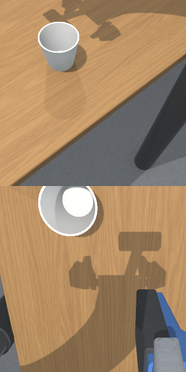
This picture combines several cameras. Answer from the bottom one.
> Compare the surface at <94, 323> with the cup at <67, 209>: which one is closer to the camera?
The nearer one is the cup at <67, 209>.
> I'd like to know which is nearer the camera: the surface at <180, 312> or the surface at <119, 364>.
The surface at <180, 312> is closer to the camera.
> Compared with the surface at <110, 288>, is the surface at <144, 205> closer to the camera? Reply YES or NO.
YES
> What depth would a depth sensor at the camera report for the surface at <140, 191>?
That's 38 cm.
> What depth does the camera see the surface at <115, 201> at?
I'd say 39 cm.
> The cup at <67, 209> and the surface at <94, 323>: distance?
Roughly 24 cm.
